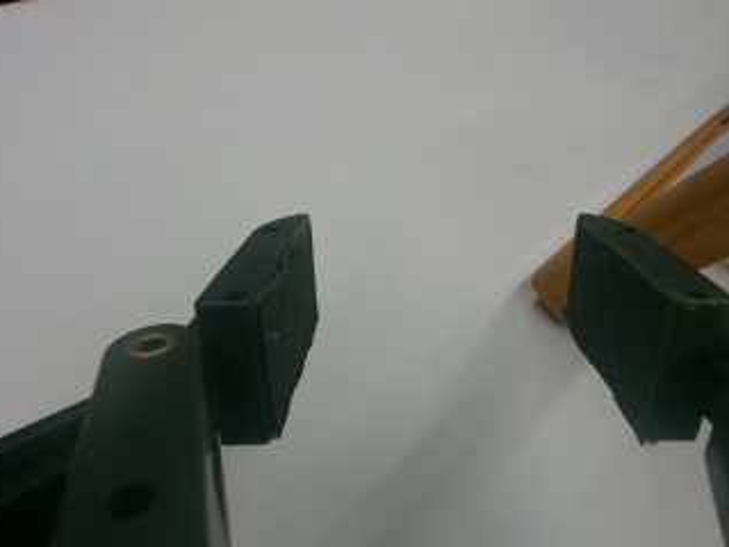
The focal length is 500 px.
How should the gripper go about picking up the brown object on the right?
Move right, then close gently around it.
Check whether the distance from the camera to the white table at (274, 126) exceeds 60 centimeters. True or false?
False.
I need to know: is the spot at pixel (479, 345) over 20 centimeters from the camera? True or false?
False.
Judging from the image, how far is the spot at pixel (677, 156) from the white table at (274, 126)? Answer in a sentence.
They're about 21.1 centimeters apart.
Work out how far the spot at pixel (711, 178) is from the camera's viewpoint. Tell me briefly.
Approximately 12.3 centimeters.
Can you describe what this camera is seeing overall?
Two dark gripper fingers are held open above a plain, pale surface. On the right, partly hidden behind one finger, is a brown, wooden-looking object that runs out of the frame. The rest of the surface is mostly empty.
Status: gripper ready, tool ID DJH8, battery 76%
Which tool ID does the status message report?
The tool ID reported is DJH8.
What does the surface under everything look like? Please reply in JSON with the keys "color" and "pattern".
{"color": "white or light grey", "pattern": "plain"}
